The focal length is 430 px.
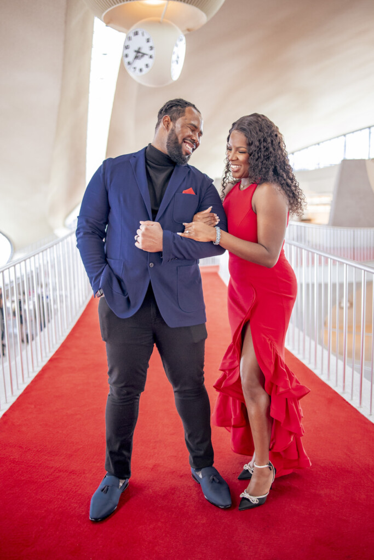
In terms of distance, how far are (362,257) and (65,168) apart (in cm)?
902

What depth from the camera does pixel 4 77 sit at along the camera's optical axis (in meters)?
8.09

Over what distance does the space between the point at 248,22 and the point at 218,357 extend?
26.7 ft

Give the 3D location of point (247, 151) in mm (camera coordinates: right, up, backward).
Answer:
(265, 565, -1890)

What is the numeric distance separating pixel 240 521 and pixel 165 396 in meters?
1.34

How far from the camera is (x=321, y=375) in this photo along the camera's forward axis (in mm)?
3385

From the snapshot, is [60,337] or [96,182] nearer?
[96,182]

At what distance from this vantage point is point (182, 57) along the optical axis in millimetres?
6137

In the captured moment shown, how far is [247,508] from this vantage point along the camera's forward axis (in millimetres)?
1842

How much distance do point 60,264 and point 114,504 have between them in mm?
3403

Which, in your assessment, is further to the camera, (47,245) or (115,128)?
(115,128)

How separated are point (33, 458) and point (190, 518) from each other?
94cm

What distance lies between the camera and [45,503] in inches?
74.0

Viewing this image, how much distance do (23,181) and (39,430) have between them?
1081 centimetres

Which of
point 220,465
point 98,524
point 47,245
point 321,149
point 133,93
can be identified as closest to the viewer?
point 98,524

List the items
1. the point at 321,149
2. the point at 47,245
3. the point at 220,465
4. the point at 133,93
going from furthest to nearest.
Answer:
1. the point at 321,149
2. the point at 133,93
3. the point at 47,245
4. the point at 220,465

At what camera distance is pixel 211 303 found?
580cm

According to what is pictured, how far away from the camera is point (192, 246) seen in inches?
71.2

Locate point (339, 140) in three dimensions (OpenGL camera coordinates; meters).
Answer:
(8.76, 7.99, -24.62)

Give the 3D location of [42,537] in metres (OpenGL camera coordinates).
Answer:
(-0.56, -1.01, -1.67)

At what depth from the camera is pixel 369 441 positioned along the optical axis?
7.87 ft

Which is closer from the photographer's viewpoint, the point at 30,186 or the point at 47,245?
the point at 47,245

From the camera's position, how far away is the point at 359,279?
11359 mm
